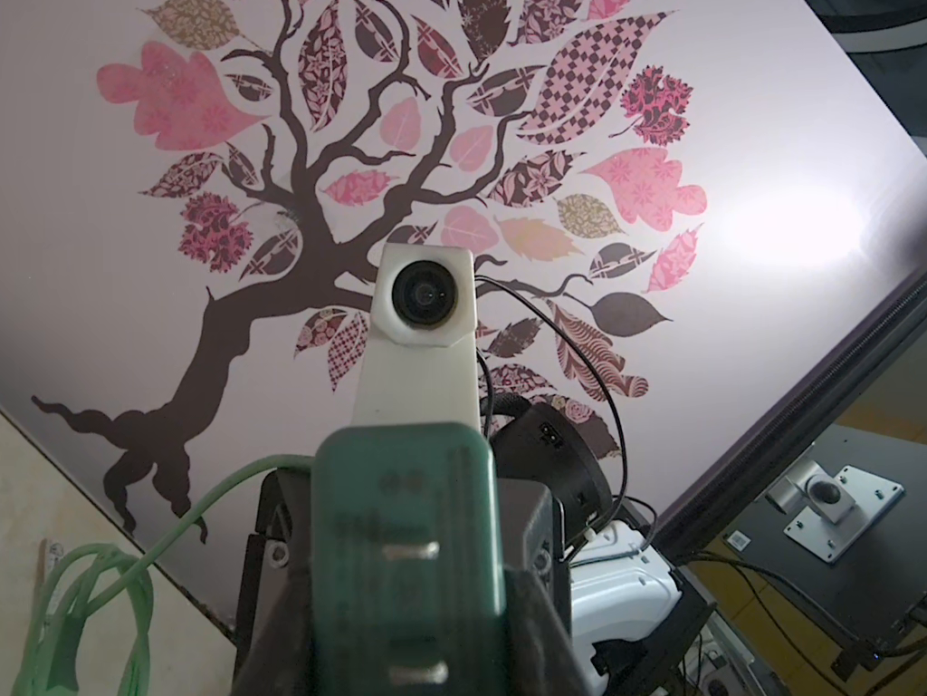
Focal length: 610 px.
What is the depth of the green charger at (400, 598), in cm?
8.3
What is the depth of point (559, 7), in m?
0.692
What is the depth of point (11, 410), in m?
0.704
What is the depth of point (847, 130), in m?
0.710
